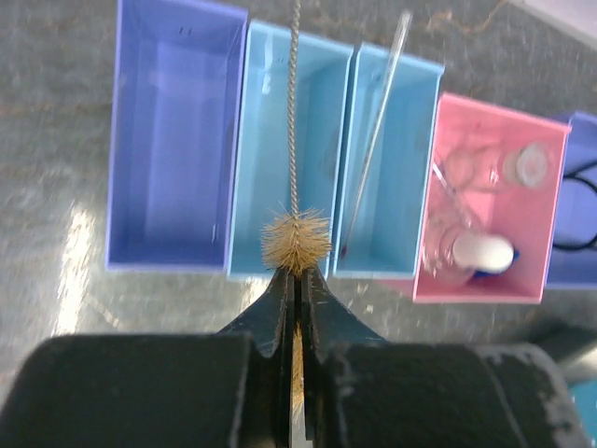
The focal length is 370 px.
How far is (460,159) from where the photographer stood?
15.04 inches

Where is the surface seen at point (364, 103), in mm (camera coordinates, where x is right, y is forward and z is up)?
(56, 340, 114)

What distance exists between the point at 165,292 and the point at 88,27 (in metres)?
0.208

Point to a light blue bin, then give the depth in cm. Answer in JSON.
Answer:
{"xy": [270, 168], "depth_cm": 31.7}

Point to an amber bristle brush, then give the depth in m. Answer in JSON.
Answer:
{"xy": [296, 241], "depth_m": 0.135}

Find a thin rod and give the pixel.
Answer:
(378, 131)

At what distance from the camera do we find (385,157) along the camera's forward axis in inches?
13.56

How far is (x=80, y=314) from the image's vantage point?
28.3cm

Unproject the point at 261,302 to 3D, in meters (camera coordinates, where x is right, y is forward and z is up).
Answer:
(-0.012, 0.100, -0.021)

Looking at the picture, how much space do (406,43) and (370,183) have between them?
0.141 m

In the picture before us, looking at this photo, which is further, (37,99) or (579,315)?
(579,315)

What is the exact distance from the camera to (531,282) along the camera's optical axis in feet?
1.163

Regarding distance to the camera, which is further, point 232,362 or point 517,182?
point 517,182

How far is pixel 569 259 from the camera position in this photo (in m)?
0.451

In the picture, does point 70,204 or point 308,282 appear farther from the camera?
point 70,204

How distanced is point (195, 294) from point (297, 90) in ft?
0.644

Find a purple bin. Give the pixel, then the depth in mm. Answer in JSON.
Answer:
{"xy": [168, 140], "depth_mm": 287}

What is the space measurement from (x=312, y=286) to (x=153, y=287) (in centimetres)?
22.8

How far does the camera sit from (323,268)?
270 millimetres

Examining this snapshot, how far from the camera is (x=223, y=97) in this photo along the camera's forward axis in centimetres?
29.7

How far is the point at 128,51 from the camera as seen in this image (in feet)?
0.763
